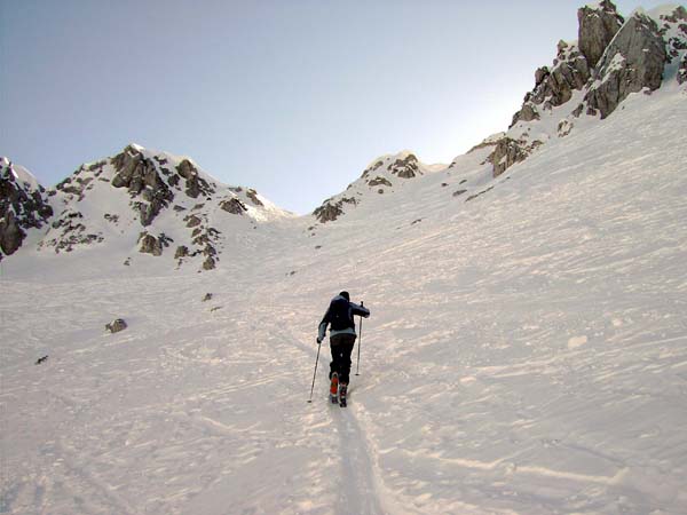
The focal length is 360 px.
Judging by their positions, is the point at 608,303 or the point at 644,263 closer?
the point at 608,303

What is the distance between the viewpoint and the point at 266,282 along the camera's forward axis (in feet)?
113

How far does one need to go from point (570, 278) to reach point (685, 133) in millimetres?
17554

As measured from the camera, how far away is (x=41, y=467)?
7504 mm

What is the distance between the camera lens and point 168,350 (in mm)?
17250

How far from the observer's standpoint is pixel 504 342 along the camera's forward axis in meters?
8.20

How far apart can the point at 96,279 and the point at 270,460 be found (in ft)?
164

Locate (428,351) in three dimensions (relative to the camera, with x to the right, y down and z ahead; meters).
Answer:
(2.21, 2.44, 9.28)

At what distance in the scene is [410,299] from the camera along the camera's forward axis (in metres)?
15.1

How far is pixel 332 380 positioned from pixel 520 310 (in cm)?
550

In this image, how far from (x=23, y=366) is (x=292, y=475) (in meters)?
22.8

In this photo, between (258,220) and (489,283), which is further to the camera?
(258,220)

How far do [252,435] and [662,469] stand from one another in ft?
20.7

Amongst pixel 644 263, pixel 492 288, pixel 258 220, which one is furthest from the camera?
pixel 258 220

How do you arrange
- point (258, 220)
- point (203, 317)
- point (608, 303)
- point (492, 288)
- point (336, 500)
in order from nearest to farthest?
point (336, 500) < point (608, 303) < point (492, 288) < point (203, 317) < point (258, 220)

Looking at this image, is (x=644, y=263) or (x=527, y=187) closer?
(x=644, y=263)

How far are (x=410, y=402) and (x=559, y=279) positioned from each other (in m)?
6.91

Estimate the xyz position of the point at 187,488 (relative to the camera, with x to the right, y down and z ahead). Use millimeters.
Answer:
(-2468, 3644, 5664)

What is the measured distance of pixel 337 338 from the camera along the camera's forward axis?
28.6 ft

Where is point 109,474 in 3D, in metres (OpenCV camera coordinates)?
(-4.32, 4.00, 6.62)

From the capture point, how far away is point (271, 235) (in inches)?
2601

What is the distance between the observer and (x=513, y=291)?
11.4 m

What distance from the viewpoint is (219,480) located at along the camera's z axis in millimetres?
5703
